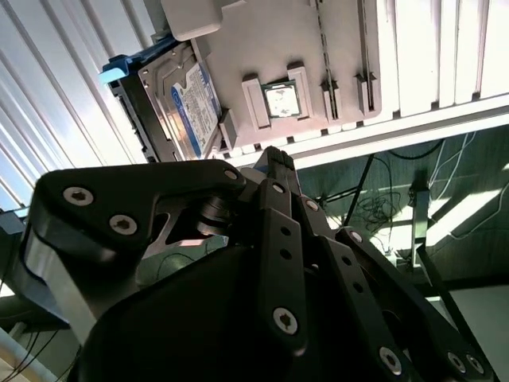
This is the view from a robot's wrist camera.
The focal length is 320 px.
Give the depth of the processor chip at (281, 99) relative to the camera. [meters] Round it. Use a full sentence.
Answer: The z-distance from the camera to the processor chip at (281, 99) is 0.33 meters.
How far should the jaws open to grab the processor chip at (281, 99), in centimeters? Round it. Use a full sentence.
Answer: Width-wise, the processor chip at (281, 99) comes in at 3 centimeters.
